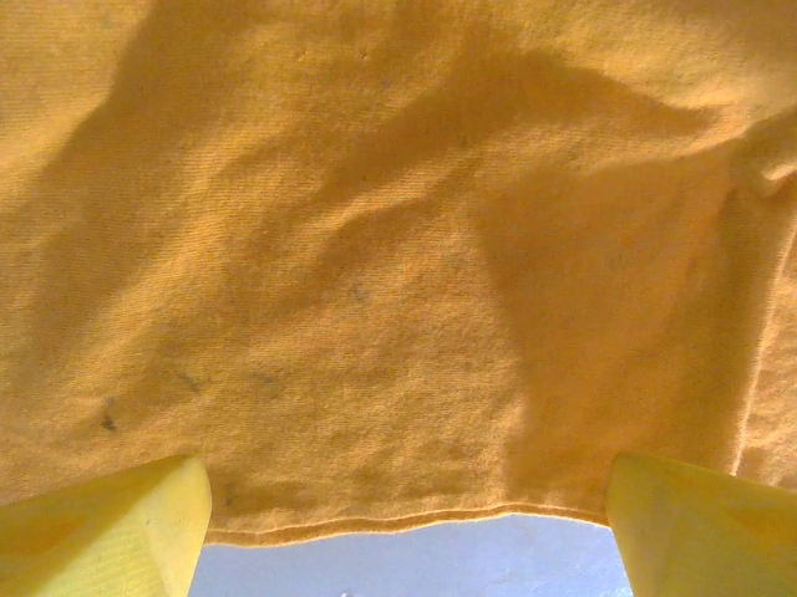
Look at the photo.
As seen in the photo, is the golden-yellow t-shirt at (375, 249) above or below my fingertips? The golden-yellow t-shirt at (375, 249) appears above the fingertips in the photo.
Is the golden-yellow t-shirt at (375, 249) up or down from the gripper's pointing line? It's up in the gripper's frame.
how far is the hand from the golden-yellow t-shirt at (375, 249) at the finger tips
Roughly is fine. Around 0.05 m, I'd say.
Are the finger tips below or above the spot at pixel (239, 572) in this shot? In the shot, the finger tips are above the spot at pixel (239, 572).
